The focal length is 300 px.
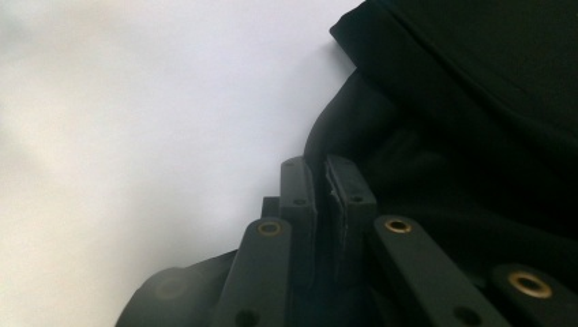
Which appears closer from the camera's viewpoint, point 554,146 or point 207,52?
point 554,146

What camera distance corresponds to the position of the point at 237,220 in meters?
0.11

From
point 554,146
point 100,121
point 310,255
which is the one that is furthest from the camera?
point 100,121

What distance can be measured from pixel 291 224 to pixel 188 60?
0.12 meters

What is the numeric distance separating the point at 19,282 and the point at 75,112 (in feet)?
0.25

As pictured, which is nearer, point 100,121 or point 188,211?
point 188,211

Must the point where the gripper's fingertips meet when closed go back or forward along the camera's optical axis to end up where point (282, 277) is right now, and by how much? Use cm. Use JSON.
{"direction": "back", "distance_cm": 5.7}

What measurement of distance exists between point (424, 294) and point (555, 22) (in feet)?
0.64

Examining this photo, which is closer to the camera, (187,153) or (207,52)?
(187,153)

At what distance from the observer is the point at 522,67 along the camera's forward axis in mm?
143

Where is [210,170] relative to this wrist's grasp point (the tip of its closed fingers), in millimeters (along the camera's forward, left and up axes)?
(11, 41, 3)

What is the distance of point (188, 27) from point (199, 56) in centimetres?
2.5

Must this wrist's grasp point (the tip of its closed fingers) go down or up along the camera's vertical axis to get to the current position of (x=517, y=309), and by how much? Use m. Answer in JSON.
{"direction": "down", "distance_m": 0.018}

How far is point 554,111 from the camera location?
0.399 feet

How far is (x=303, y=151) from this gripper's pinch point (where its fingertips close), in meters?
0.01

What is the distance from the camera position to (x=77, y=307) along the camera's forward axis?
10.1 cm

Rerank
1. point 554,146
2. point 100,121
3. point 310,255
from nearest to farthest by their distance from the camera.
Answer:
point 310,255 < point 554,146 < point 100,121

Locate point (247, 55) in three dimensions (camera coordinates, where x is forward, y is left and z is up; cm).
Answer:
(15.4, 2.1, 5.6)

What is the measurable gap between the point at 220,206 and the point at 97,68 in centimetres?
10.4

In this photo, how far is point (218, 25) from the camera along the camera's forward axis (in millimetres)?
165

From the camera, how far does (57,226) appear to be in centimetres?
11.4

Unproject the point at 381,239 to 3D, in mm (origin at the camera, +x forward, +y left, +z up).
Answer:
(65, -20, -17)

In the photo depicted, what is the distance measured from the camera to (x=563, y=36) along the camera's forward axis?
0.505ft

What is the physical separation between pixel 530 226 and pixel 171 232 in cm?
12.8

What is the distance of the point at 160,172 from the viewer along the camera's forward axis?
0.407 feet

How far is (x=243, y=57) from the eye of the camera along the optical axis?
0.502 feet

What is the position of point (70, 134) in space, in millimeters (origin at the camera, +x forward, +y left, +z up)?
(134, 100, 13)
